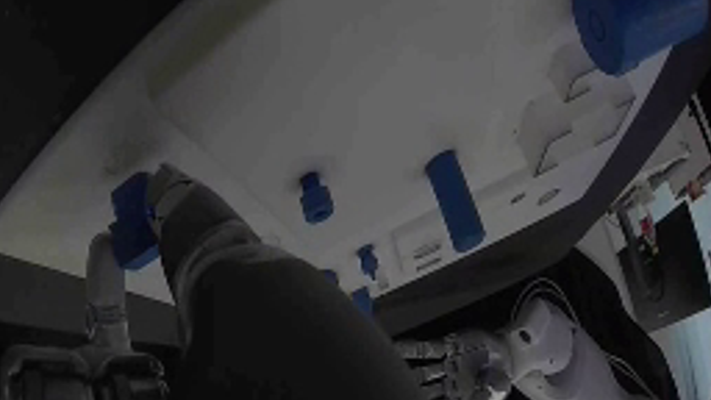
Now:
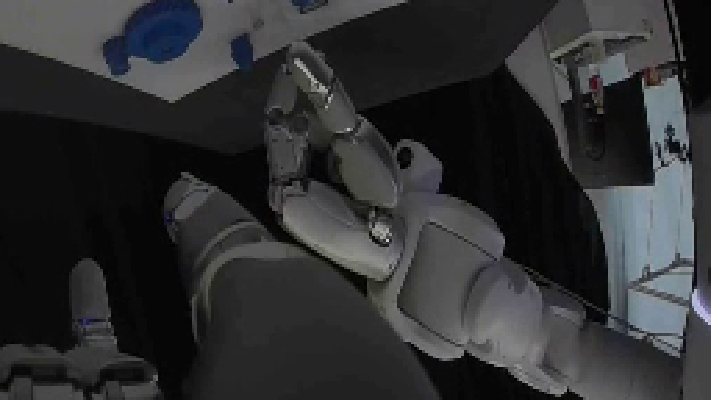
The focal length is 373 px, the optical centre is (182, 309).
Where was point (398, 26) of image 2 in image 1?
[490, 256]
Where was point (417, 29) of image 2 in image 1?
[505, 253]
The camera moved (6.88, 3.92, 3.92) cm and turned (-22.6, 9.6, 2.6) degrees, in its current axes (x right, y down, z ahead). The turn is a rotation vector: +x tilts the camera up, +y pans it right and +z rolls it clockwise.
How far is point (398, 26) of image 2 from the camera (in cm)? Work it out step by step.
Match in image 1: (490, 256)
Lens distortion: too large to triangulate
Estimated depth ≈ 33.6 cm
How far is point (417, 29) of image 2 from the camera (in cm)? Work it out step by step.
Match in image 1: (505, 253)
Lens distortion: too large to triangulate
Estimated depth ≈ 34.6 cm
